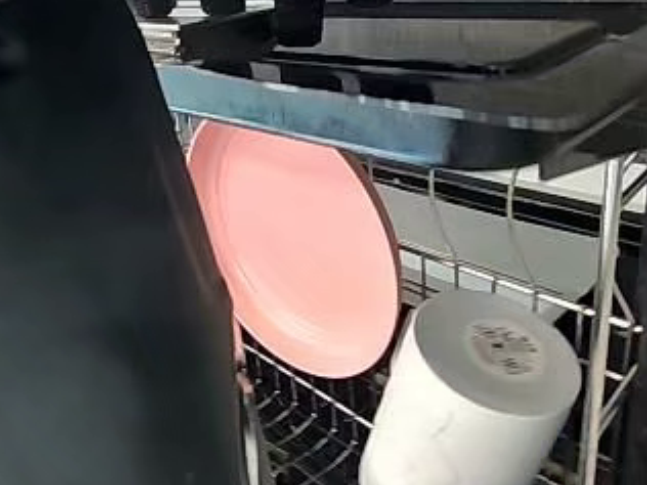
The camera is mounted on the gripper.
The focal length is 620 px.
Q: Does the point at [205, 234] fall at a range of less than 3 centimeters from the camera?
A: Nope
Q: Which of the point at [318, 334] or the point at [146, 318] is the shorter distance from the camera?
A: The point at [146, 318]
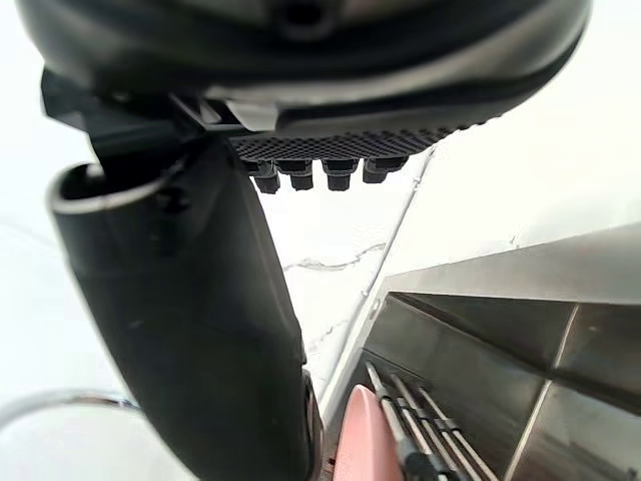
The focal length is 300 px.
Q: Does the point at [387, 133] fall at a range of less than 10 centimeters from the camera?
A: Yep
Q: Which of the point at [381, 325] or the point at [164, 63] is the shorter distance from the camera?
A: The point at [164, 63]
